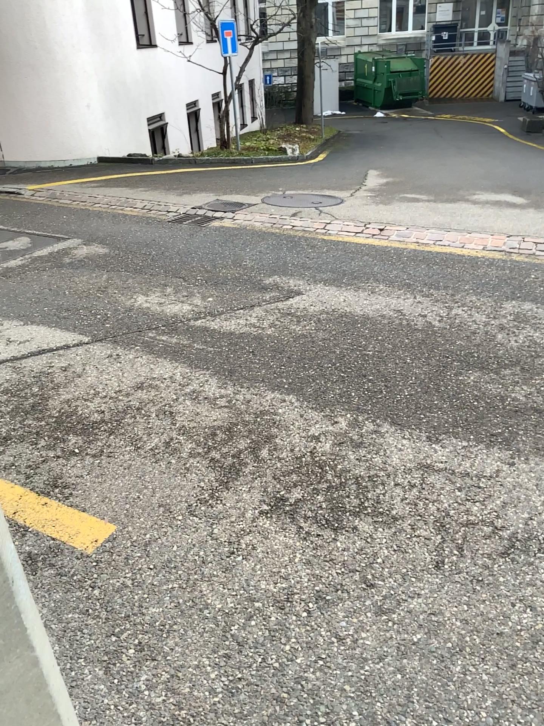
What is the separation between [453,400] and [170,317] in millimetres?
1941

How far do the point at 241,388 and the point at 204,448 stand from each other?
54cm

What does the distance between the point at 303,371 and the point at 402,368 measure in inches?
21.7

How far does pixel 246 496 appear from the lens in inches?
94.9

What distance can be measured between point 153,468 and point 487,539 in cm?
136

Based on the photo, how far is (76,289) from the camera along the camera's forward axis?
453 centimetres

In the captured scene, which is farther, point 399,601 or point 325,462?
point 325,462

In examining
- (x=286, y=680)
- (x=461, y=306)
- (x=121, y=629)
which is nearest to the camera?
(x=286, y=680)

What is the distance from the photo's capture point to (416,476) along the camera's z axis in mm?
2496

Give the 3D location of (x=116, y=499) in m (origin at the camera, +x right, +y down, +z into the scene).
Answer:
(-0.62, 0.57, 2.40)

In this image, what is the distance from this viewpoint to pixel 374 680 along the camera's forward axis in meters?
1.70

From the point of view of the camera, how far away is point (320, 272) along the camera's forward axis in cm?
477

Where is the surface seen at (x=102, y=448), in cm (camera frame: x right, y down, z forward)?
(-76, 42, 271)

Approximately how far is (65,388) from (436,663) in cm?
227

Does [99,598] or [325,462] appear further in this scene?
[325,462]

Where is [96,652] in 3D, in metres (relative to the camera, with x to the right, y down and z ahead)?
(-0.51, 0.87, 1.77)

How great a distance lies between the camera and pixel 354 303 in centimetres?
420

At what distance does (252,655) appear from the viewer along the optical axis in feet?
5.82

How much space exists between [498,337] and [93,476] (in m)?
2.50

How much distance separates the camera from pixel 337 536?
2203 millimetres

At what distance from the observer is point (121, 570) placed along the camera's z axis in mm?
2072

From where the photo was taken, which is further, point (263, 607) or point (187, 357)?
point (187, 357)

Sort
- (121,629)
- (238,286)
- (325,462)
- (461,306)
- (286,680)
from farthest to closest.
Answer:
(238,286) → (461,306) → (325,462) → (121,629) → (286,680)
